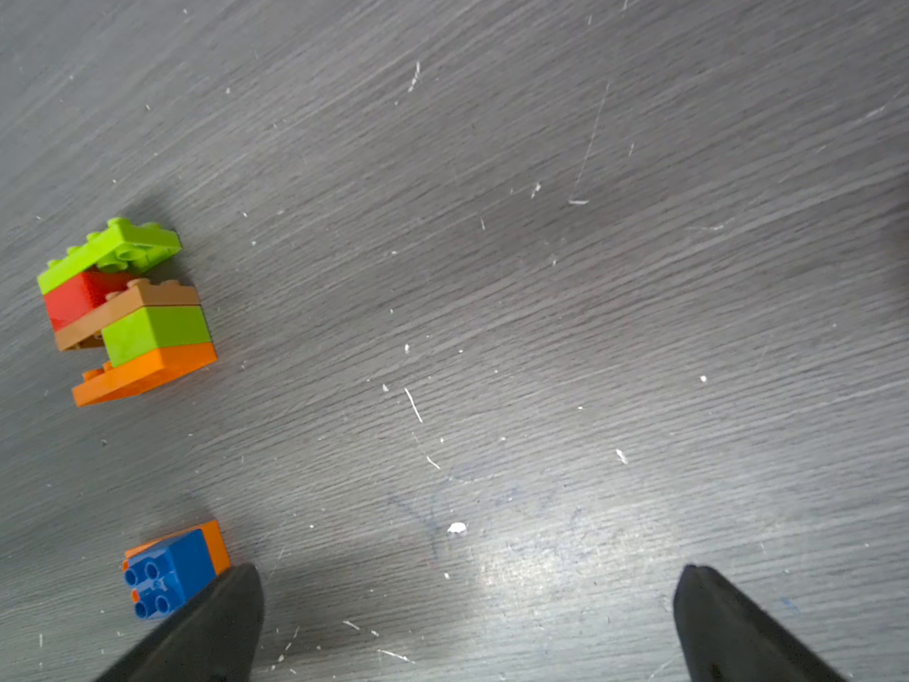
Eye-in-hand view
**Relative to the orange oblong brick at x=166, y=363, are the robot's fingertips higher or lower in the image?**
In the image, the robot's fingertips appear lower than the orange oblong brick at x=166, y=363.

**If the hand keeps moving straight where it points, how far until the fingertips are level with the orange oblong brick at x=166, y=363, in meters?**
Around 0.119 m forward.

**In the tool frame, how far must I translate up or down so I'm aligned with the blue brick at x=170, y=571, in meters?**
The gripper should go 0.109 m down.

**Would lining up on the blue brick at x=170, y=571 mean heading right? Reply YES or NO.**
NO

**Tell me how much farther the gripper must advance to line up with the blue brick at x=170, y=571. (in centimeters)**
The blue brick at x=170, y=571: 8.4 cm.

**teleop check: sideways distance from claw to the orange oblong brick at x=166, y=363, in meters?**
About 0.152 m to the left, I think.

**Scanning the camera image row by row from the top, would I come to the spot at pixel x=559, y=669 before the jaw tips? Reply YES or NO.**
NO.

